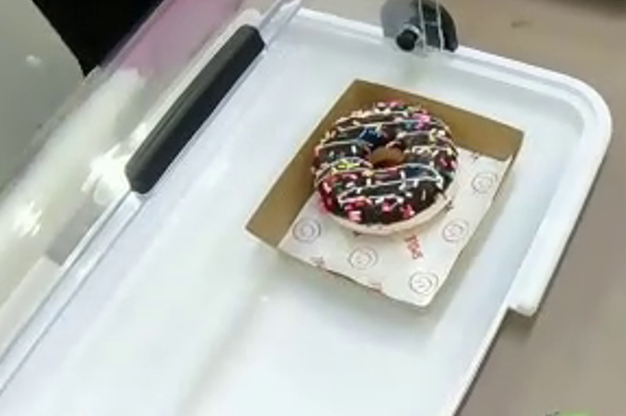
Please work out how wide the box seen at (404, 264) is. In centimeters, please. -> about 13.0 centimeters
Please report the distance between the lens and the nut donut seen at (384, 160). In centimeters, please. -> about 49.7 centimeters
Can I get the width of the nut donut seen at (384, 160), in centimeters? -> about 8.9 centimeters
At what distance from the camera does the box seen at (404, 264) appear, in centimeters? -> about 47.6 centimeters
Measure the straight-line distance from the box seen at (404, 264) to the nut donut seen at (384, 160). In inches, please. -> about 2.7 inches
